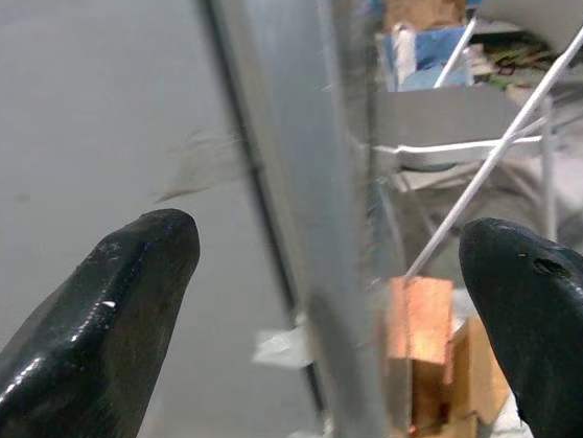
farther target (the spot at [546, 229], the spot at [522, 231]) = the spot at [546, 229]
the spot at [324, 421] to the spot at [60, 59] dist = 28.3 centimetres
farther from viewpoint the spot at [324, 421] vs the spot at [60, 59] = the spot at [324, 421]
